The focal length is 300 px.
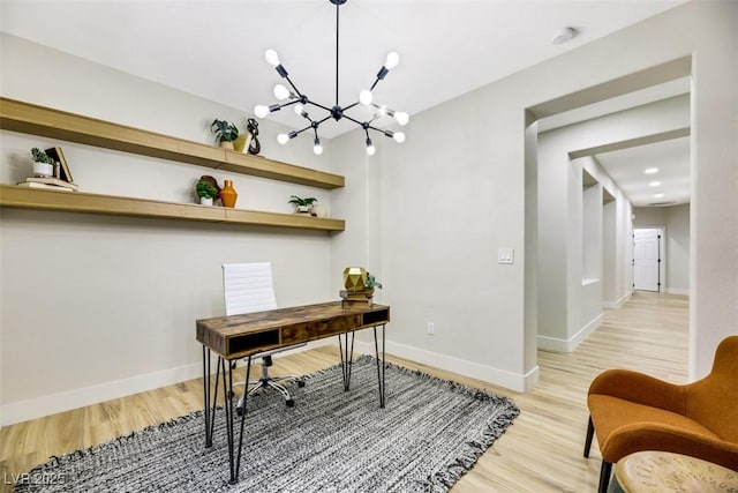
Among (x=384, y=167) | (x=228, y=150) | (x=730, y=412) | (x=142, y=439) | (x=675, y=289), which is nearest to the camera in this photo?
(x=730, y=412)

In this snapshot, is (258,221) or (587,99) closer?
(587,99)

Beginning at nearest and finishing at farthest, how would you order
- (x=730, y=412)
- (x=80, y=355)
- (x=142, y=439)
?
(x=730, y=412) < (x=142, y=439) < (x=80, y=355)

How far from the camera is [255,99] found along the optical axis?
308 centimetres

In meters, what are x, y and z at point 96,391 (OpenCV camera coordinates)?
(-2.15, 1.15, 2.40)

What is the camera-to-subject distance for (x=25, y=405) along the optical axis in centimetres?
213

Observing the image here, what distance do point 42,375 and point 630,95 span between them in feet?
17.8

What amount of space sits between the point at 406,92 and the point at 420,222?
1.30 meters

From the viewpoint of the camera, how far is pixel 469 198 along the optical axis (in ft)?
9.61

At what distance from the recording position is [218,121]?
301 cm

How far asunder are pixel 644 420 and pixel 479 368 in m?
1.53

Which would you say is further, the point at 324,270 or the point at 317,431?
the point at 324,270

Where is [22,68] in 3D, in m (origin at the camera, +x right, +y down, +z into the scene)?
(-2.49, -1.28, 2.19)

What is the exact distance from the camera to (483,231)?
9.29ft

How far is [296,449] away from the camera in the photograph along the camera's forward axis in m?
1.82

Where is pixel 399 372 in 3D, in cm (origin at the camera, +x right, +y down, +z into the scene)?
(30, 123, 298)

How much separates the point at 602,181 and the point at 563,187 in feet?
7.51

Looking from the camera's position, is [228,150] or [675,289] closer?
[228,150]

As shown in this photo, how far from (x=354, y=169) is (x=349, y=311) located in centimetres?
216

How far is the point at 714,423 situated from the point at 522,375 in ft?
4.30

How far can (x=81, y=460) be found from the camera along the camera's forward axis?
1.71 m

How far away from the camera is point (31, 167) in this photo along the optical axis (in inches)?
87.0

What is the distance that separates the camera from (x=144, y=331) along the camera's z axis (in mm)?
2633
